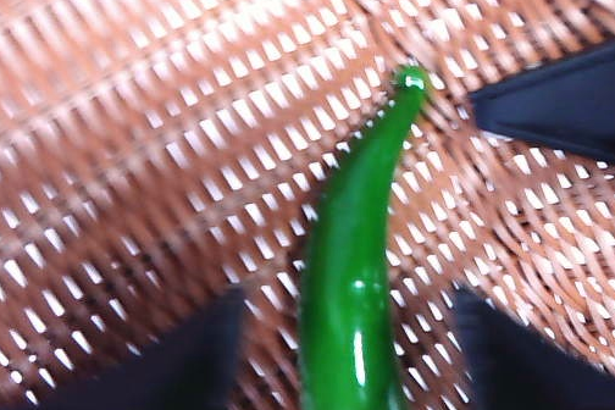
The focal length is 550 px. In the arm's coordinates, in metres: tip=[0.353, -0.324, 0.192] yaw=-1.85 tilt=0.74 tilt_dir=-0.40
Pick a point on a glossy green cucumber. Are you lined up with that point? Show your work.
Glossy green cucumber: pixel (352, 384)
Where the gripper would land if lowered straight down: (349, 300)
Error right in the image ≈ -0.004 m
Error up in the image ≈ -0.020 m
Image right, in the arm's axes = (cos(yaw), sin(yaw)) = (cos(-1.85), sin(-1.85)) = (-0.276, -0.961)
Image up, in the arm's axes = (-sin(yaw), cos(yaw)) = (0.961, -0.276)
Move = error right × image right + error up × image up = -0.004 × (-0.276, -0.961) + (-0.020) × (0.961, -0.276) = (-0.018, 0.009) m
Goal = tip + move = (0.353, -0.324) + (-0.018, 0.009) = (0.335, -0.315) m
Distance to move = √((-0.018)² + 0.009²) = 0.02012 m
Lined up (within 0.02 m)? 0.02012 ≥ 0.02, so no
